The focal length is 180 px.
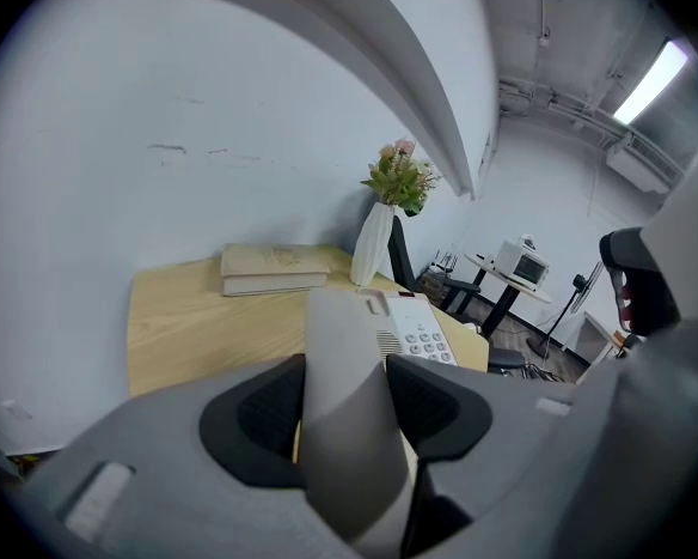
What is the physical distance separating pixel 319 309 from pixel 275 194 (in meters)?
0.446

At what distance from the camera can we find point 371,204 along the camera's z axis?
0.773 m

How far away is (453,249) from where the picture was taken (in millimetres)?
2739

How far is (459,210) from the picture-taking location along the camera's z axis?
2.275 m

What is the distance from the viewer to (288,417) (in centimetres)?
7.2

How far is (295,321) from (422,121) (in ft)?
3.696

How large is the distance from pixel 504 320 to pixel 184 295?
3474 mm

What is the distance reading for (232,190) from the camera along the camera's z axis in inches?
13.86

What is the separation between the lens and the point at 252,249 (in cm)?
39.6

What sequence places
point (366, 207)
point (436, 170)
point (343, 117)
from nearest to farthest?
point (343, 117), point (366, 207), point (436, 170)

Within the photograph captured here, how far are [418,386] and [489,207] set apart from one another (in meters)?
3.397

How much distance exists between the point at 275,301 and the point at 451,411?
13.45 inches

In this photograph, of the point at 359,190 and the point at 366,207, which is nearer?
the point at 359,190

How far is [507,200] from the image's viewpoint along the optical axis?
7.041 feet

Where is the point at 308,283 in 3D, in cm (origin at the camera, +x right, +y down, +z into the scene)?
(-8.9, 0.8, 39.6)

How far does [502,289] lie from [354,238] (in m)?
3.059

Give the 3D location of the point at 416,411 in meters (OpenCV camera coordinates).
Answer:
(0.029, 0.057, 0.066)

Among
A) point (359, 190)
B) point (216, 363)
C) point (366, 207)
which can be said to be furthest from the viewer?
point (366, 207)

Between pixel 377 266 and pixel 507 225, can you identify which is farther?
pixel 507 225

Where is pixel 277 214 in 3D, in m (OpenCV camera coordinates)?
(-0.204, -0.184, 0.476)

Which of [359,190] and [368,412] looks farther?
[359,190]

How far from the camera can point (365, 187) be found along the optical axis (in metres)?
0.687

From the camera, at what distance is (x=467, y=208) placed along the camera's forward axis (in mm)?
2473
